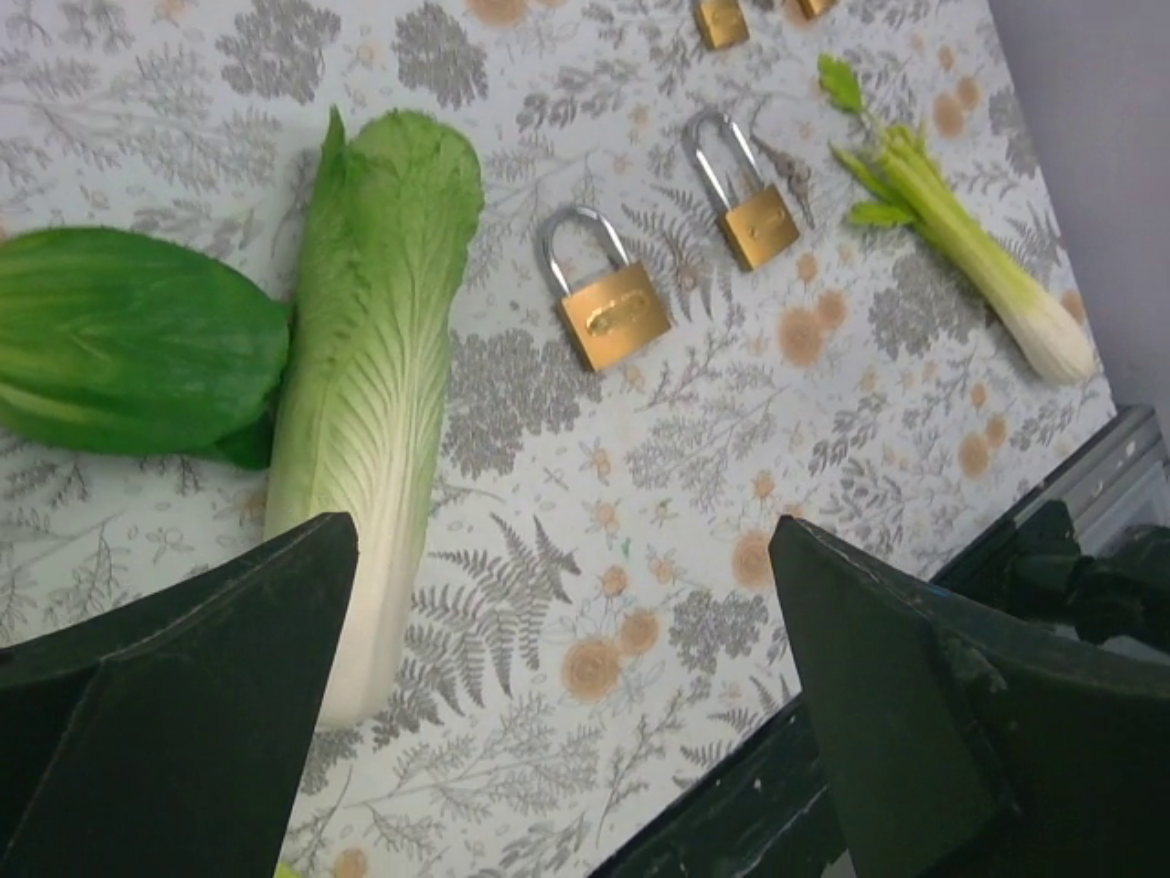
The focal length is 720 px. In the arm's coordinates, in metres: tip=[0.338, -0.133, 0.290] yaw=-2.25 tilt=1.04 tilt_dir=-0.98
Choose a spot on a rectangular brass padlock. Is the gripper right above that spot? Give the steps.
Rectangular brass padlock: at (761, 229)
Going straight down, the gripper lands at: (371, 519)
Error right in the image ≈ 0.279 m
Error up in the image ≈ 0.207 m
Image right, in the arm's axes = (cos(yaw), sin(yaw)) = (cos(-2.25), sin(-2.25)) = (-0.628, -0.778)
Image up, in the arm's axes = (-sin(yaw), cos(yaw)) = (0.778, -0.628)
Move = error right · image right + error up · image up = 0.279 · (-0.628, -0.778) + 0.207 · (0.778, -0.628) = (-0.014, -0.347) m
Goal = tip + move = (0.338, -0.133) + (-0.014, -0.347) = (0.324, -0.480) m
Distance to move = √((-0.014)² + (-0.347)²) = 0.347 m
Lined up (within 0.02 m)? 0.347 ≥ 0.02, so no
